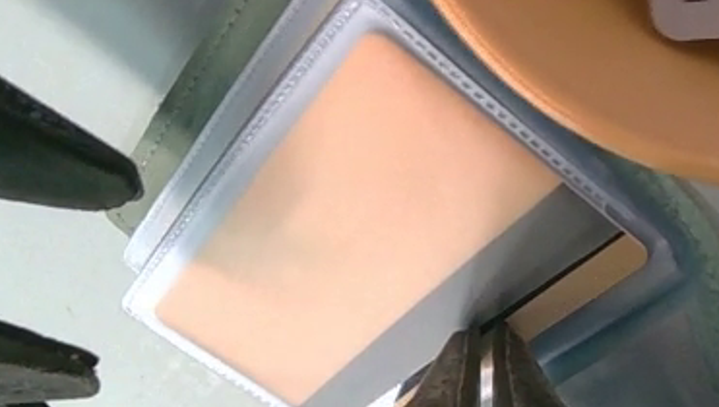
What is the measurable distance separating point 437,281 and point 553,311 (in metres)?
0.02

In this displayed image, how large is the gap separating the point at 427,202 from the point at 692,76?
5.6 cm

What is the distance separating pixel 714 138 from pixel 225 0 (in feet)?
0.33

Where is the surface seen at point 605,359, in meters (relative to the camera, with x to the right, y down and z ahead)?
(0.040, 0.025, 0.131)

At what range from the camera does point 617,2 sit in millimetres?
92

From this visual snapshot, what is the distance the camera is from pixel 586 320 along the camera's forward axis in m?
0.13

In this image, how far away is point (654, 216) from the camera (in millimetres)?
120

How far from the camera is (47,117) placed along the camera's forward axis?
14.6cm

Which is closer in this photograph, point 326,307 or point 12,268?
point 326,307

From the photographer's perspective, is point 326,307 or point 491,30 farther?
point 326,307

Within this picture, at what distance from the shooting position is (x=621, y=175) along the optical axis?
12.0cm

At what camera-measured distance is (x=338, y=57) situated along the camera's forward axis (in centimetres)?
12.8

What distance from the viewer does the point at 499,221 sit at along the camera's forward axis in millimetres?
129

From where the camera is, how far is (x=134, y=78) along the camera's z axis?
177mm

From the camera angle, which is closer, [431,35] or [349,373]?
[431,35]

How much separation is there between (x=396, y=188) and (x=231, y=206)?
33 mm

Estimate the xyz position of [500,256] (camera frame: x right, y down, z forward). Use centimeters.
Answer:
(2.3, 0.9, 13.3)
